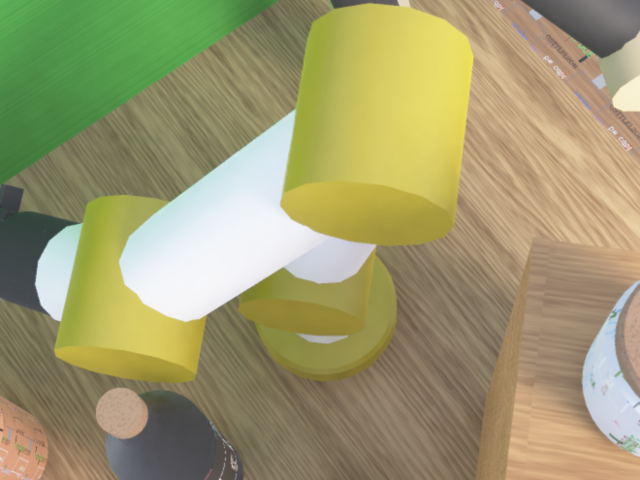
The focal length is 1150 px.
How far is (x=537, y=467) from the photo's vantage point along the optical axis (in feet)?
1.870

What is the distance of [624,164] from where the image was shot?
108.4cm

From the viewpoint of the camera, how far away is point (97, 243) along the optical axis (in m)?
0.779

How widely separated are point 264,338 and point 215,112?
248mm

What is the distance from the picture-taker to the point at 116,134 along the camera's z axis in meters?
1.135

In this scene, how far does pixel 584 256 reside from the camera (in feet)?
1.984

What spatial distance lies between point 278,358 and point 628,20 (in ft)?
1.414

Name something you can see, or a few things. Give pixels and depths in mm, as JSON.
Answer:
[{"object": "bottle", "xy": [170, 452], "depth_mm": 802}]

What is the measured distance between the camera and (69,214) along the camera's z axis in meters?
1.110

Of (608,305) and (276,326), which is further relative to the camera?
(276,326)

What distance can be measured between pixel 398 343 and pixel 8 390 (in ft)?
1.181

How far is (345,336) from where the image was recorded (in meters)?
1.010

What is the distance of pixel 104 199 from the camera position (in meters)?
0.791

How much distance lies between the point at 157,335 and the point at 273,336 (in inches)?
10.63

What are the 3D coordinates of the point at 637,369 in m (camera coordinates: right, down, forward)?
(0.135, 0.055, 0.483)

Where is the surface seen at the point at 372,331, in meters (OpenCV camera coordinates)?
(0.047, 0.081, 1.012)
